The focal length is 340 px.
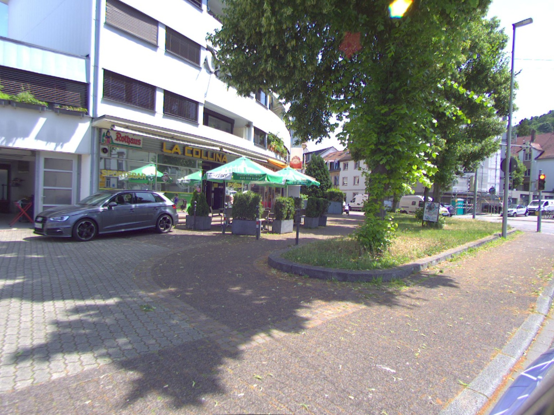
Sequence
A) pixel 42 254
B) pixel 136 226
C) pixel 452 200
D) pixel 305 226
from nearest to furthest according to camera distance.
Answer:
1. pixel 42 254
2. pixel 136 226
3. pixel 305 226
4. pixel 452 200

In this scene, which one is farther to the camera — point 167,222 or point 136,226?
point 167,222

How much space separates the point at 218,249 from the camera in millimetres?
8638

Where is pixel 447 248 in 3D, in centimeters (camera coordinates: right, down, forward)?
(439, 102, 917)

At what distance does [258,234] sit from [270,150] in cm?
1322

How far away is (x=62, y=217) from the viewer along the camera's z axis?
347 inches

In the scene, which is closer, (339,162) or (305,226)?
(305,226)

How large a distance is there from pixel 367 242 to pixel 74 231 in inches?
294

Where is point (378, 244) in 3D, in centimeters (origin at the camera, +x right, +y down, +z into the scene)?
(219, 78, 764)

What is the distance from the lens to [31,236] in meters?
9.58

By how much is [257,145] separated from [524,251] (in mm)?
14885

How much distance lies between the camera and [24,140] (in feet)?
35.2

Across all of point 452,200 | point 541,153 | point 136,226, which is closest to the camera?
point 136,226

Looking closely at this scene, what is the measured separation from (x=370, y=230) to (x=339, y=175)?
6709 cm

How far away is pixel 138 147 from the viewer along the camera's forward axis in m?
13.5

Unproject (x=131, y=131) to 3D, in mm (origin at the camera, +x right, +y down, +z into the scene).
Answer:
(-5260, -2639, 12114)

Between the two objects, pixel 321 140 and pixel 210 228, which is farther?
pixel 210 228

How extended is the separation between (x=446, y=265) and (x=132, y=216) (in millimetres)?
8479

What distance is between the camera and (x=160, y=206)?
1111 centimetres

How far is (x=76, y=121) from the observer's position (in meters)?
11.6

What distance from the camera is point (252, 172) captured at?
12.6 metres

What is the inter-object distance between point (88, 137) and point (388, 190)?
10.3 m

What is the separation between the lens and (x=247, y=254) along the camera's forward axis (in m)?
7.98
